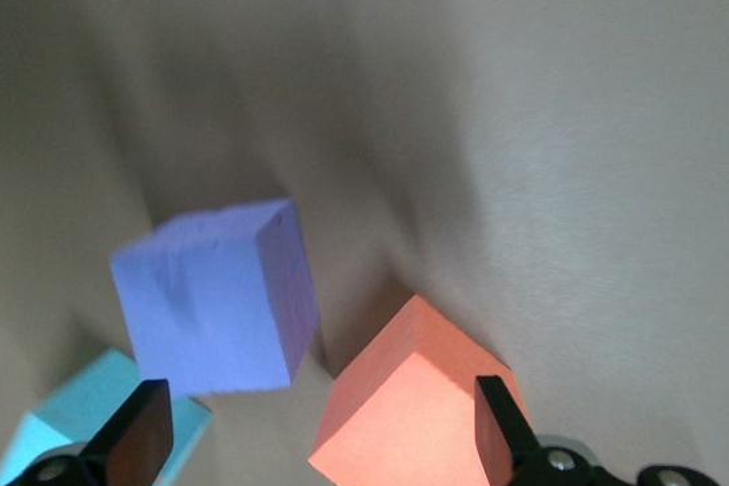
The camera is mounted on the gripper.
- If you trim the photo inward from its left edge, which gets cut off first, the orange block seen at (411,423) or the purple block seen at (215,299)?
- The purple block.
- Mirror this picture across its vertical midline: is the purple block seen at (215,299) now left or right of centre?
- Right.
